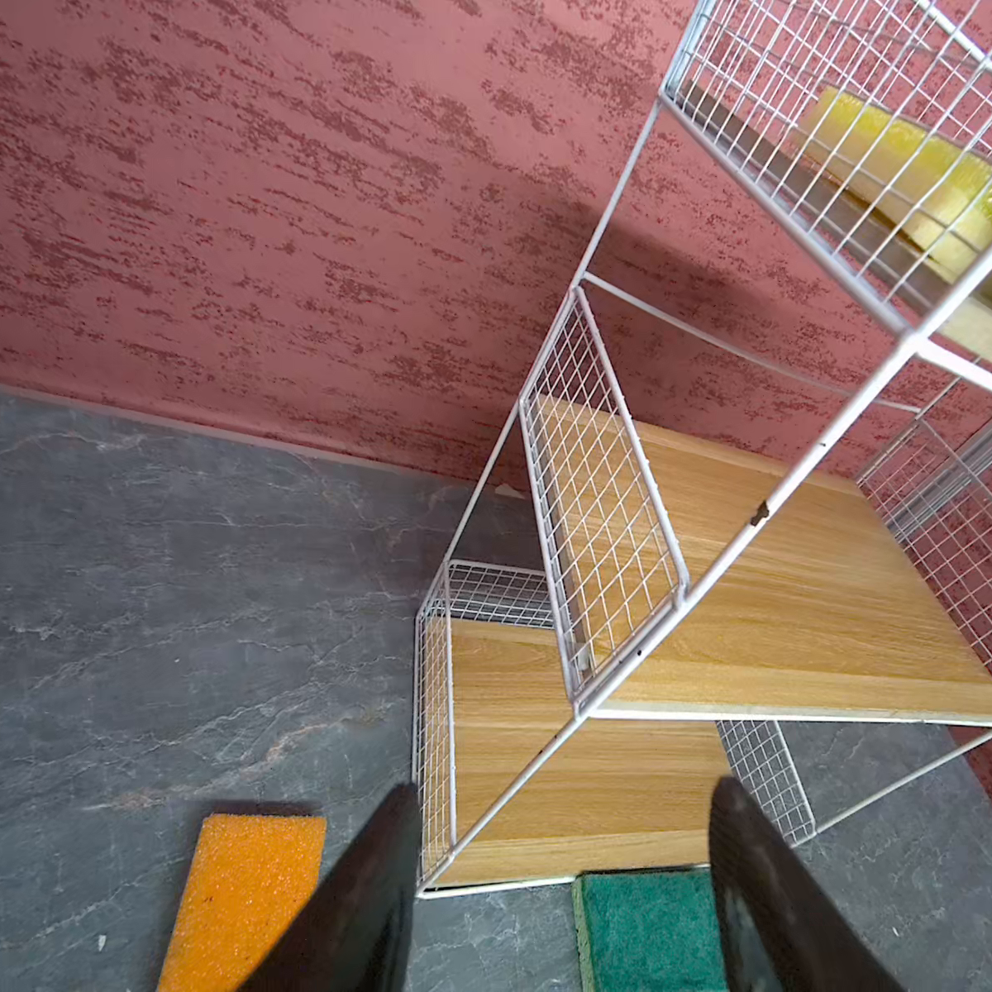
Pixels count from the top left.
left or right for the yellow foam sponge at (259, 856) Left.
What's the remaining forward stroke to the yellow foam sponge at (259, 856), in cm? 14.2 centimetres.
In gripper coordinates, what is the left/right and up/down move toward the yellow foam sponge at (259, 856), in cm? 17.4 centimetres to the left, 23.3 centimetres down.
